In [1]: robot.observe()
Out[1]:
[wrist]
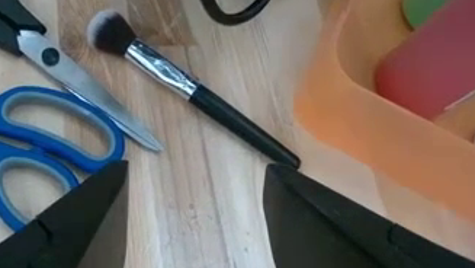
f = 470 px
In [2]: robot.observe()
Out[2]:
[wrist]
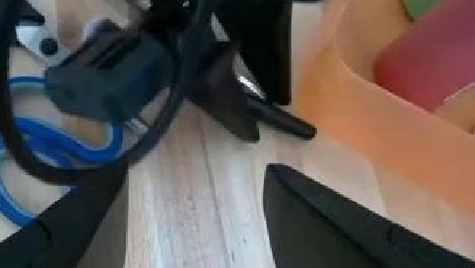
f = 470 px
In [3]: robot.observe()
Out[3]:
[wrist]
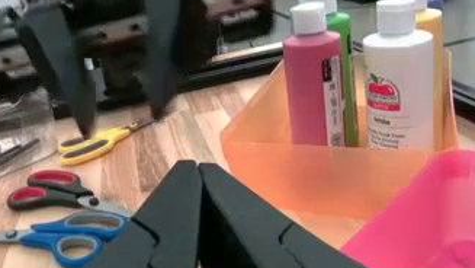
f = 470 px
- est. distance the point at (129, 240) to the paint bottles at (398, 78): 13.8 inches
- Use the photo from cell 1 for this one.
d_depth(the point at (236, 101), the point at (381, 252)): 8.5 inches
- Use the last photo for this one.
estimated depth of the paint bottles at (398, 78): 15.2 inches
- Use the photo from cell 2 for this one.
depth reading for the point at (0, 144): 8.6 inches
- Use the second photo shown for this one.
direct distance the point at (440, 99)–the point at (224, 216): 5.8 inches
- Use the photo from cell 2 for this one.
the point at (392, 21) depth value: 13.5 inches
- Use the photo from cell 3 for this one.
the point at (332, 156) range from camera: 15.5 inches
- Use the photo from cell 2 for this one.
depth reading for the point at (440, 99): 11.8 inches
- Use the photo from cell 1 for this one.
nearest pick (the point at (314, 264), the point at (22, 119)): The point at (314, 264)
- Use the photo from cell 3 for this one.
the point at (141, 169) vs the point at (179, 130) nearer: The point at (141, 169)
